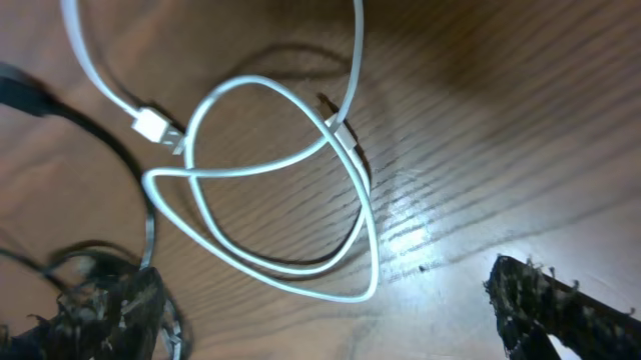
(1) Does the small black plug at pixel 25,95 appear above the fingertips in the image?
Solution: yes
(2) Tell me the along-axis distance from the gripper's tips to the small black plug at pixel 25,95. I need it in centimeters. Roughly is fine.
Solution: approximately 11 centimeters
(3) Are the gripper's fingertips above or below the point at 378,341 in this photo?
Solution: above
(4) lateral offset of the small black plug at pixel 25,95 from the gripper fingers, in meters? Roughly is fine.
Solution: left: 0.17 meters
